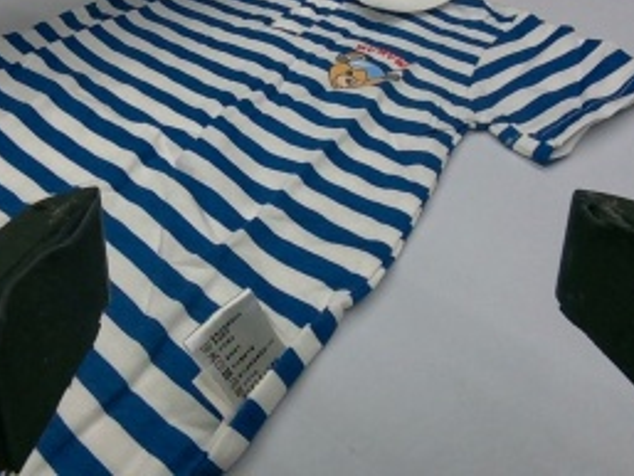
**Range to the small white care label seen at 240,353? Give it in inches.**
~6 in

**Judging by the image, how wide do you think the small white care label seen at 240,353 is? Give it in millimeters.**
~26 mm

